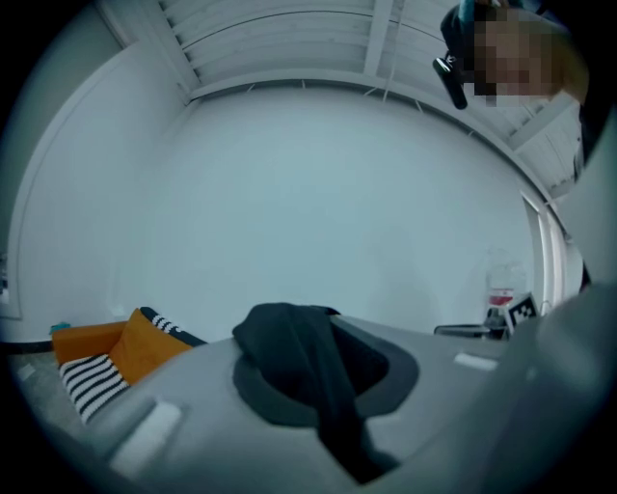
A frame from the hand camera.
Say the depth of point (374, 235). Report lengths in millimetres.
Around 670mm.
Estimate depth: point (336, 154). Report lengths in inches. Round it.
Around 30in.
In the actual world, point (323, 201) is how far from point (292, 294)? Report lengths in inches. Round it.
Around 18in.
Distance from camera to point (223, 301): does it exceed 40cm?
Yes.
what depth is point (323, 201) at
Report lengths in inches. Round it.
Around 28in.
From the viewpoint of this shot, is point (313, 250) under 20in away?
No.
